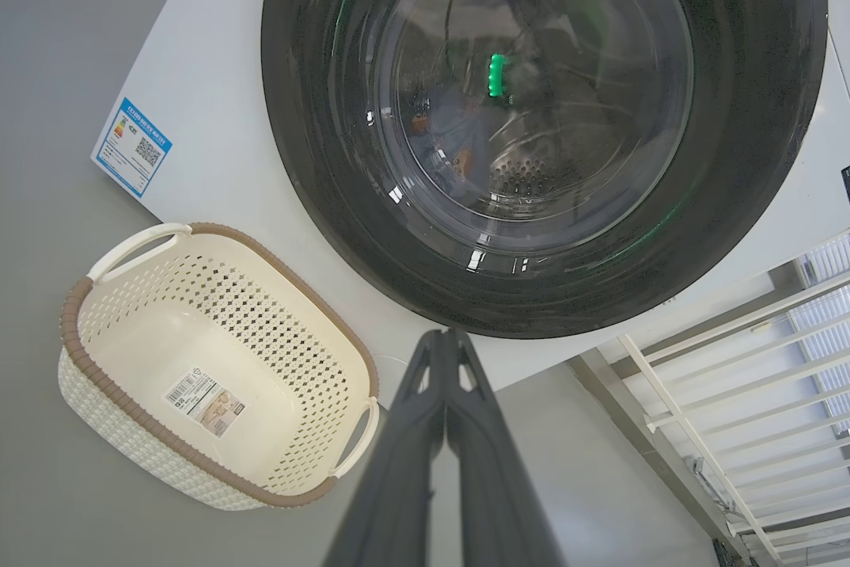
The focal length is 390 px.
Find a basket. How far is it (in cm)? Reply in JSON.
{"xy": [218, 379], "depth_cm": 47.6}
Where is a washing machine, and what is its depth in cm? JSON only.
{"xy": [521, 168], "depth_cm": 42.4}
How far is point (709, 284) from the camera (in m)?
0.419
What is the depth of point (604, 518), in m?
1.068
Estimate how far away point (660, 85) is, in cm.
34.2
